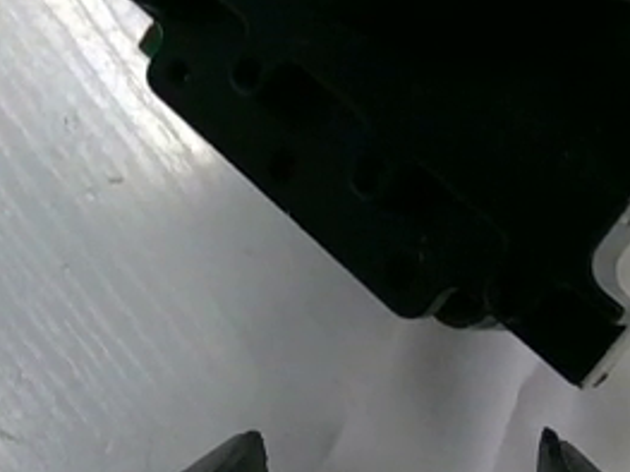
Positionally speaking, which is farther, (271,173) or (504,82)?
(271,173)

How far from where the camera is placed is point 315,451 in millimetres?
193

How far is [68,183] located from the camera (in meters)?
0.198

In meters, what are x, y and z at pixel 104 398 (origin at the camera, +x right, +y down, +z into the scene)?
(-0.042, 0.033, 0.191)

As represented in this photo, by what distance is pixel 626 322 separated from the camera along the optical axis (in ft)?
0.297

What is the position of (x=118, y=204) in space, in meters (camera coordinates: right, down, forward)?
(-0.039, -0.006, 0.198)

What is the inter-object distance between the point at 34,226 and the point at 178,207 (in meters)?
0.028

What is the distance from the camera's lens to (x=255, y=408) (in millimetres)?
193

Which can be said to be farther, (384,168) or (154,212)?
(154,212)

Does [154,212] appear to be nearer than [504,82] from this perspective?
No

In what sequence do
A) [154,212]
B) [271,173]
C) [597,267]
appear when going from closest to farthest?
[597,267]
[271,173]
[154,212]

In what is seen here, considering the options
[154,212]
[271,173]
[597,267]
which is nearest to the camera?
[597,267]

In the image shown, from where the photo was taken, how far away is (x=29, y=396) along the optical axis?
0.190 meters

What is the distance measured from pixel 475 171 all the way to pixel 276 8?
30 millimetres

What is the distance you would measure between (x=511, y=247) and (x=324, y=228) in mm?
25

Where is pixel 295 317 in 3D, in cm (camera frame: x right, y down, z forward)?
(-0.4, 1.7, 19.7)

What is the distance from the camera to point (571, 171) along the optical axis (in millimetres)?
90

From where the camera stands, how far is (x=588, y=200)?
89 millimetres

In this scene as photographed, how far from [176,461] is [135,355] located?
0.023 m

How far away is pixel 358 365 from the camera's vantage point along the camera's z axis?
0.196 metres

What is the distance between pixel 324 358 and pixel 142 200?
0.161 feet

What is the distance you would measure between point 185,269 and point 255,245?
1.5 centimetres

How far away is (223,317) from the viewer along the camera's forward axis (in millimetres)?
196
